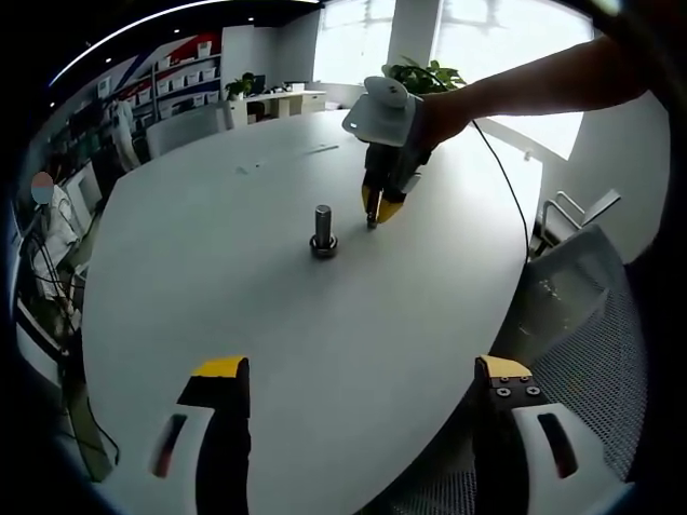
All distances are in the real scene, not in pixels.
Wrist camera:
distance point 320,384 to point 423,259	21.1 centimeters
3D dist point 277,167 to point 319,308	39.3 centimeters
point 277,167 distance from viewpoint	49.7 centimeters
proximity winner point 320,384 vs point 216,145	Point 320,384
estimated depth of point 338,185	44.2 centimeters
